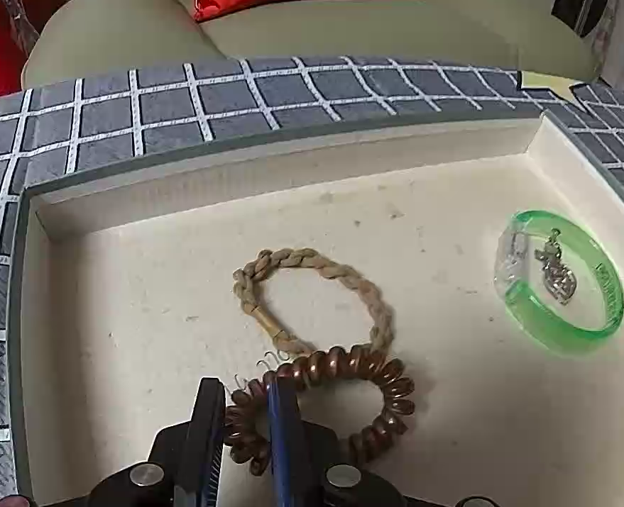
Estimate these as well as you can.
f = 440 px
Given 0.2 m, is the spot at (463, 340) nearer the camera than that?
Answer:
Yes
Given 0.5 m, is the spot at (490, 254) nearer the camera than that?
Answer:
Yes
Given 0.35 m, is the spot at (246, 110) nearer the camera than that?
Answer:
Yes
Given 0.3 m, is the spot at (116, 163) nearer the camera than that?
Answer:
Yes
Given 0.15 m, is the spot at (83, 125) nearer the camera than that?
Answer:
No
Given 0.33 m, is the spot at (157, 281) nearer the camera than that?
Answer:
Yes
